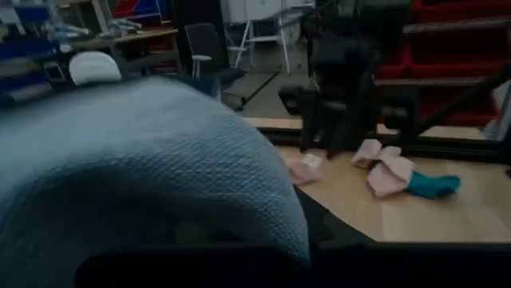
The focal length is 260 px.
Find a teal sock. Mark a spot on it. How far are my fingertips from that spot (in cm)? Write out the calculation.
Where the fingertips would meet: at (281, 191), depth ≈ 11.0 cm
Teal sock: at (432, 188), depth ≈ 46.8 cm
Forward = object depth - fingertip depth = 46.8 - 11.0 = 35.8 cm
Right of the fingertips ≈ 30.9 cm
Down from the fingertips ≈ 5.7 cm
Straight-line distance = √(forward² + right² + down²) = √(35.8² + 30.9² + 5.7²) = 47.6 cm
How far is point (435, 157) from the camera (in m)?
0.59
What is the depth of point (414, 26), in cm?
177.8
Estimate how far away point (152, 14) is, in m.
4.05
